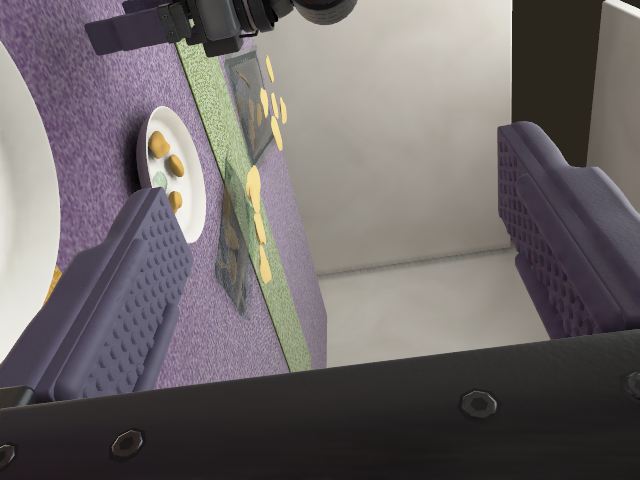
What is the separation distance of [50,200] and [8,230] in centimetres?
3.6

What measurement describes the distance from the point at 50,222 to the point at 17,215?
0.02 metres

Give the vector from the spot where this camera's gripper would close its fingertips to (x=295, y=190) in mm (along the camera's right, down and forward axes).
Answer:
(-113, -208, 2153)

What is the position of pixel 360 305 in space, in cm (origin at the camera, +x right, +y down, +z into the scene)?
(18.4, 29.7, 235.0)

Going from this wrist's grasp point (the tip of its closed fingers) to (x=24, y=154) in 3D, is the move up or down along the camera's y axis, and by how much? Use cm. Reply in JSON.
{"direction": "up", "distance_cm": 5.1}

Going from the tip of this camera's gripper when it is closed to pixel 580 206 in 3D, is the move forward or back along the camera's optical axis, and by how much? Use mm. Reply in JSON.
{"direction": "back", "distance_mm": 52}

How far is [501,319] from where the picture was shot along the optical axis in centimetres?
211.2

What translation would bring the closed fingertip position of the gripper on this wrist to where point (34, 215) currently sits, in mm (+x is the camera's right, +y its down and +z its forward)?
(-215, -6, 230)

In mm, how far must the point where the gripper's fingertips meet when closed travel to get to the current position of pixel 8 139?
329

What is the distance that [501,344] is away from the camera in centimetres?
200.8

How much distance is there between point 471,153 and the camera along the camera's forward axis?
2.19 m

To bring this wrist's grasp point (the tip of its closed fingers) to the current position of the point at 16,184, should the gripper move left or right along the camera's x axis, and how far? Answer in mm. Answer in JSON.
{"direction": "left", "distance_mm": 227}

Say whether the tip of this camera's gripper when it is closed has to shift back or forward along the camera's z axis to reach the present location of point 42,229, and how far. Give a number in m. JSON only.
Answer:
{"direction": "forward", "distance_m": 0.230}

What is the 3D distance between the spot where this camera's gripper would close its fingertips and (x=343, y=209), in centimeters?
221.1

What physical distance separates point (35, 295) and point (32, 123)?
12.8cm

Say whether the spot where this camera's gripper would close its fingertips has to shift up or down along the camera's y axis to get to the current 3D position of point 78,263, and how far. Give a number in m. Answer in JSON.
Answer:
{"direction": "down", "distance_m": 0.018}

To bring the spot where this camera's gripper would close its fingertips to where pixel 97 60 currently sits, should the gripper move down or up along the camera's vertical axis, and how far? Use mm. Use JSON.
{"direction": "up", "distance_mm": 187}

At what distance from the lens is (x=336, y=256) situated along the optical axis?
2.51 m

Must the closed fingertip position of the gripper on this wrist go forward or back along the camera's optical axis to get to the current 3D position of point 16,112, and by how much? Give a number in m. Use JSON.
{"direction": "forward", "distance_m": 0.224}

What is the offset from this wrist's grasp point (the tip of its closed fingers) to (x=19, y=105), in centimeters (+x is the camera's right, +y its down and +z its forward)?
(-22.3, -8.6, 22.4)
